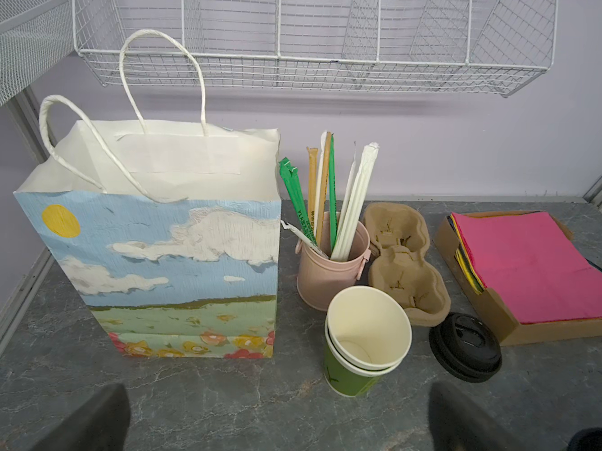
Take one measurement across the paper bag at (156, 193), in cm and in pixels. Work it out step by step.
Real size: about 20.4 cm
Edges: (16, 191), (278, 195)
Apparent size = sqrt((278 - 16)^2 + (195 - 191)^2) = 262 px
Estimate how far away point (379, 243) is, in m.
0.494
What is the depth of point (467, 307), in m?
0.492
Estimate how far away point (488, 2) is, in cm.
45.5
